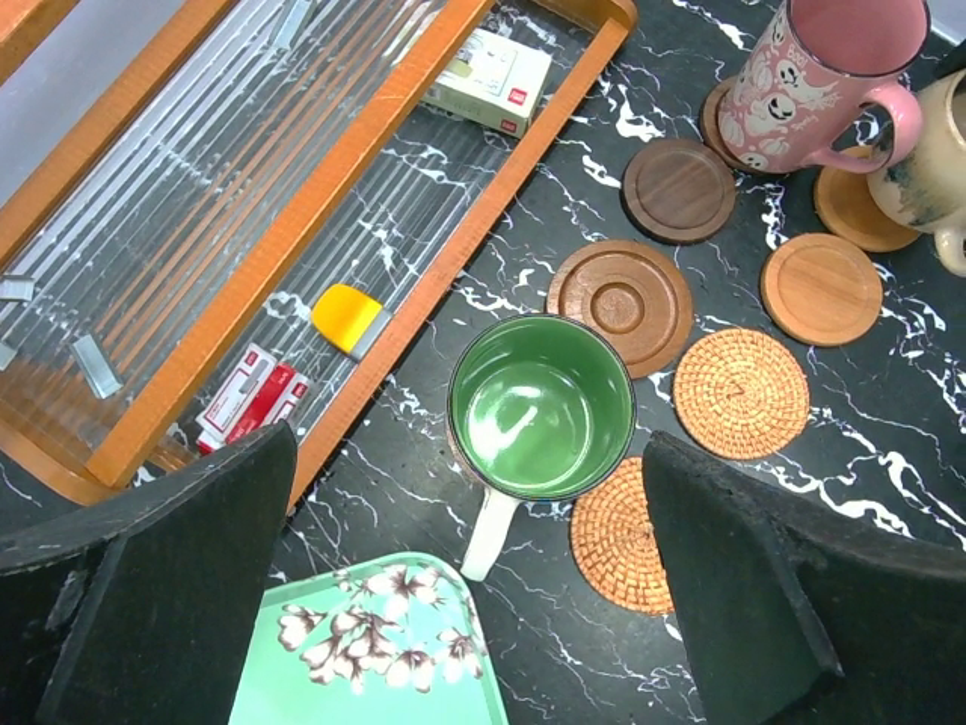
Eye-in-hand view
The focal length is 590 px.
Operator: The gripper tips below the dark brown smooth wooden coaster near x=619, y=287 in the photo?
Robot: yes
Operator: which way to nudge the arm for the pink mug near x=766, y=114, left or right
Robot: right
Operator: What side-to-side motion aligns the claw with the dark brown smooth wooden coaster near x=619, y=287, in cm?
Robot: right 11.1 centimeters
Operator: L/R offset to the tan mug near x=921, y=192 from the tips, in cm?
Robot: right 30.0 centimeters
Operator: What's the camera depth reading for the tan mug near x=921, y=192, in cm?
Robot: 39.1 centimeters
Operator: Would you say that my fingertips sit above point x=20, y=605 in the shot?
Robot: yes
